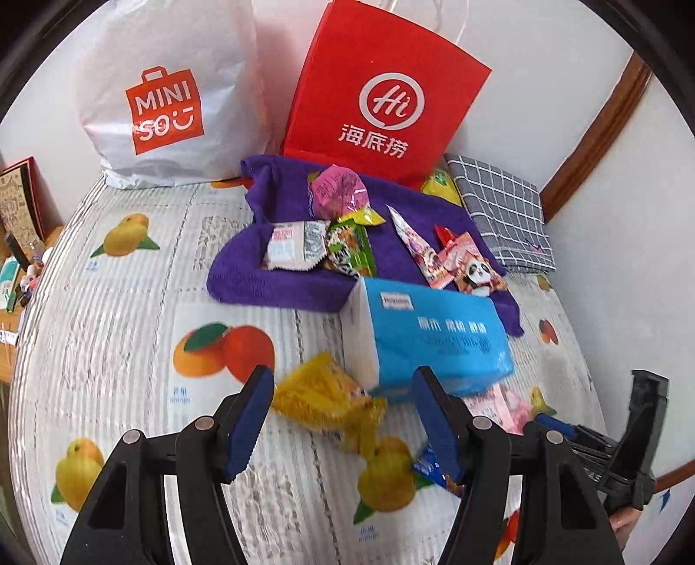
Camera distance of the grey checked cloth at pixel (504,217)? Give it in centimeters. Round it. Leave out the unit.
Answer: 45
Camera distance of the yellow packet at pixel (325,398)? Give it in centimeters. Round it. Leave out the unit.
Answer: 16
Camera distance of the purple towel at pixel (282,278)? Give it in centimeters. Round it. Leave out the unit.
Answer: 21
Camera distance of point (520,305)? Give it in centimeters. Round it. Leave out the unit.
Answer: 38
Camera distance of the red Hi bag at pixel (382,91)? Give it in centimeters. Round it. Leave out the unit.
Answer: 25
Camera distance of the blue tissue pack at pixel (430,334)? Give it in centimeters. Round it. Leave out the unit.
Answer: 19
